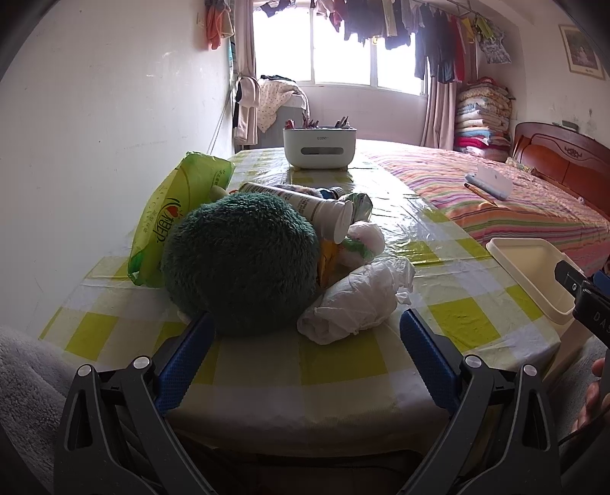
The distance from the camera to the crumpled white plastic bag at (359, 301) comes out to 15.5cm.
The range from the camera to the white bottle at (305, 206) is 17.5cm.
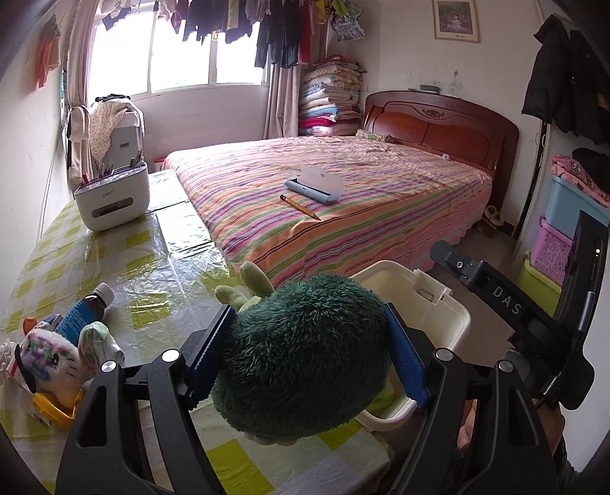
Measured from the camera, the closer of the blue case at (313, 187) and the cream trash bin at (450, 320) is the cream trash bin.
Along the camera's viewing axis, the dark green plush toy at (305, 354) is 8.2cm out.
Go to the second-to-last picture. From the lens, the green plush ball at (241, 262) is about 12.1cm away.
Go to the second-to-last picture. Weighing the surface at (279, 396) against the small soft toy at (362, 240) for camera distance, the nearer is the surface at (279, 396).
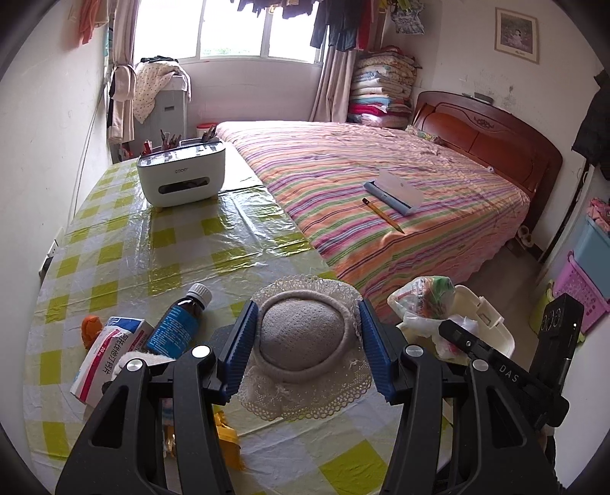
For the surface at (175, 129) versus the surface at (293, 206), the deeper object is the surface at (175, 129).
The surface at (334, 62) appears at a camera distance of 213.5cm.
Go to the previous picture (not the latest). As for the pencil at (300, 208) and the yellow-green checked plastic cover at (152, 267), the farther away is the pencil.
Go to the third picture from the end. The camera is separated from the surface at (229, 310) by 13.0cm.
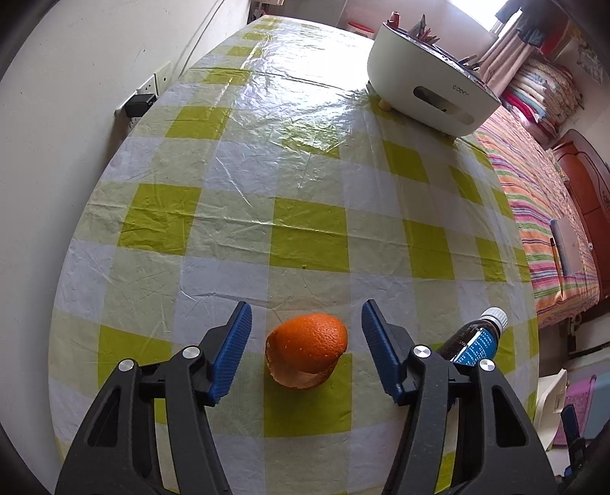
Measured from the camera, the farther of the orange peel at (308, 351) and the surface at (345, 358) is the surface at (345, 358).
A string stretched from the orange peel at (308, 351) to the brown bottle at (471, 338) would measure 12.1cm.
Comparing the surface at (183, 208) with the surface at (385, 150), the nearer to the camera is the surface at (183, 208).
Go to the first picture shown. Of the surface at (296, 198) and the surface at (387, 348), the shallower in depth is the surface at (387, 348).
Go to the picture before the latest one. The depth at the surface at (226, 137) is 109.0cm.
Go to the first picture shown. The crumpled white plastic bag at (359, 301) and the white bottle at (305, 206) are 7.9cm apart.
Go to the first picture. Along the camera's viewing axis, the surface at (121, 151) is 47.2cm out.
